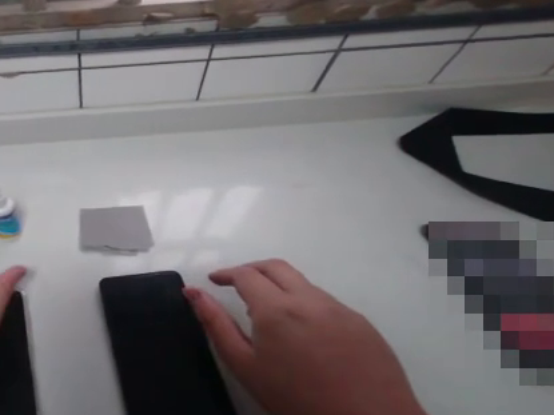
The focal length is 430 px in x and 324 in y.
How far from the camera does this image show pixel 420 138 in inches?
25.61

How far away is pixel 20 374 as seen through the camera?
0.31 metres

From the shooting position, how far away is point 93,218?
0.44 m

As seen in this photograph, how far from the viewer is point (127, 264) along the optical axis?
0.42 meters

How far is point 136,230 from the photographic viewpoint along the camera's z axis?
0.45 meters

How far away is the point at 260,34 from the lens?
480 mm

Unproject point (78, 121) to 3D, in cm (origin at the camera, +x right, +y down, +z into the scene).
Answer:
(-22.5, -13.6, 49.2)

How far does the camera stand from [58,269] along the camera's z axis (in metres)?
0.39

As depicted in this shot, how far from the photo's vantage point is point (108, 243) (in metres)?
0.43

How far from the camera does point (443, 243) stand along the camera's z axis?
1.746ft

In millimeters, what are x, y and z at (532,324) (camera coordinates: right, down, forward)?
(180, 117, 509)
